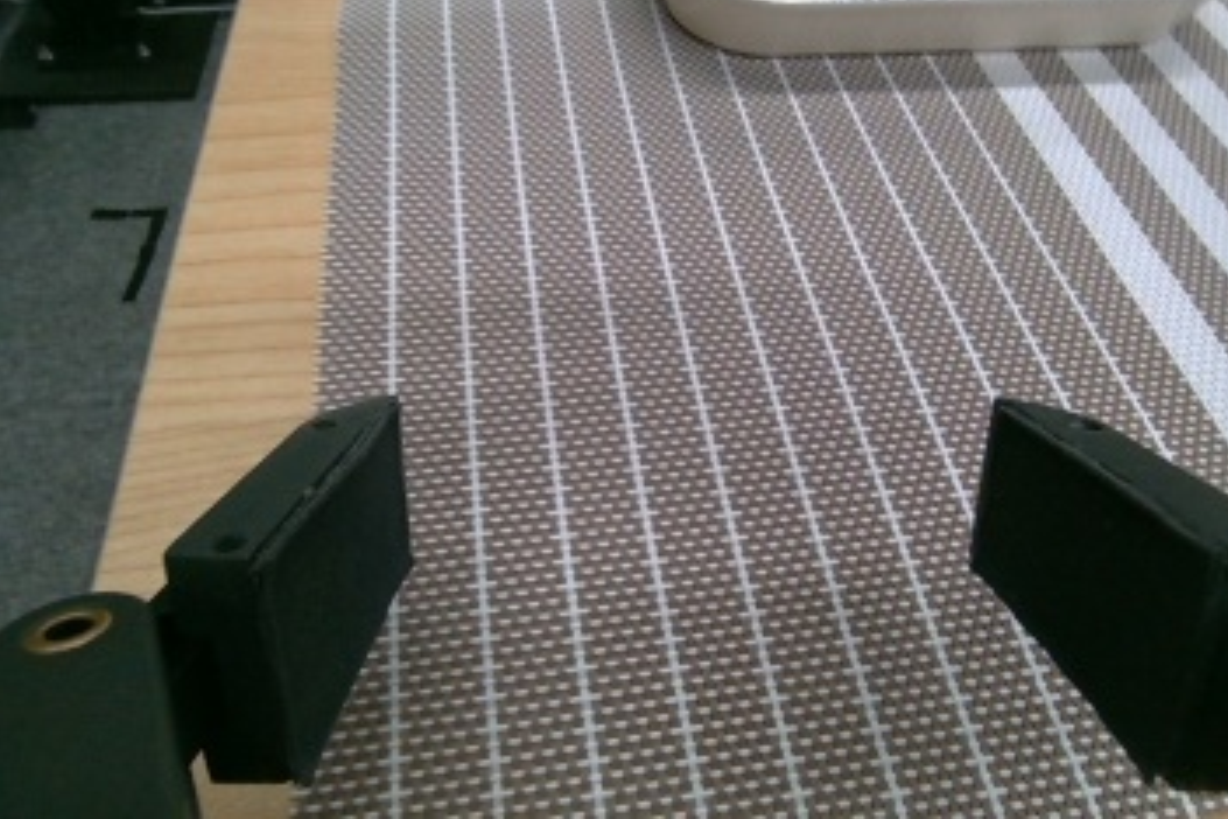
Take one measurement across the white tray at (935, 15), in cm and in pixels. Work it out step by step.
Actual size ≈ 12.4 cm
Edge pixels: (673, 17), (1184, 17)
Apparent size = 1184 − 673 = 511 px
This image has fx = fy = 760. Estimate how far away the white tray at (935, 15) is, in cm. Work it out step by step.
Distance from the camera = focal length × actual size ÷ apparent size = 760 × 12.4 ÷ 511 = 18.4 cm
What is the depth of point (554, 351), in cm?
13.3
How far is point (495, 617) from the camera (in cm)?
10.9
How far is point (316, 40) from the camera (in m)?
0.178
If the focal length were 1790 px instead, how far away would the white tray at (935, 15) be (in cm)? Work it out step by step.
Distance from the camera = focal length × actual size ÷ apparent size = 1790 × 12.4 ÷ 511 = 43.4 cm
